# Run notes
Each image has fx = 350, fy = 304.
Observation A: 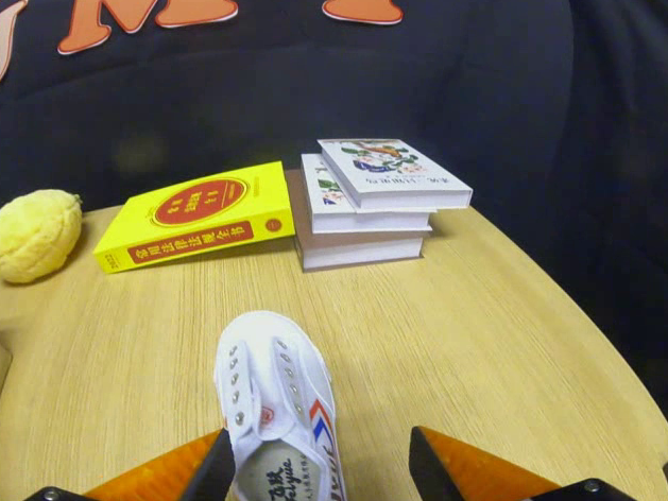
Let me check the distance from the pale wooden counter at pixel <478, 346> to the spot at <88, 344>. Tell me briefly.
The distance is about 39.9 centimeters.
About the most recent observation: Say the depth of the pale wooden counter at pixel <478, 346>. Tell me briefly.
Depth: 30.6 centimeters.
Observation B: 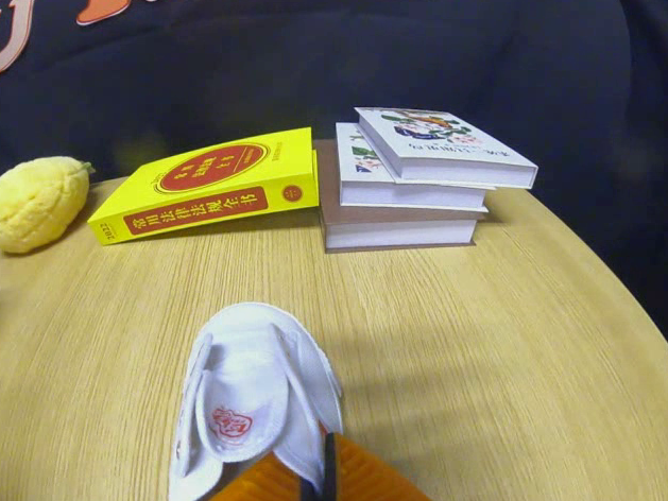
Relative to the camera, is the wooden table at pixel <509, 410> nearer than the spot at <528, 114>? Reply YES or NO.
YES.
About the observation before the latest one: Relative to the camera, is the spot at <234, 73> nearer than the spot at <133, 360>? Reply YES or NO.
NO.
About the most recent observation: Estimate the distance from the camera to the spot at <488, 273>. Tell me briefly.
About 30.8 centimeters from the camera.
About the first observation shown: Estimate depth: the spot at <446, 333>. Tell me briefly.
The spot at <446, 333> sits about 32.2 centimeters away.
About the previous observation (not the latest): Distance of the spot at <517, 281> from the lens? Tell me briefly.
Approximately 40.5 centimeters.
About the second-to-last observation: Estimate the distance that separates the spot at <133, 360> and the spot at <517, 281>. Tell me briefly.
Around 45.4 centimeters, point to point.
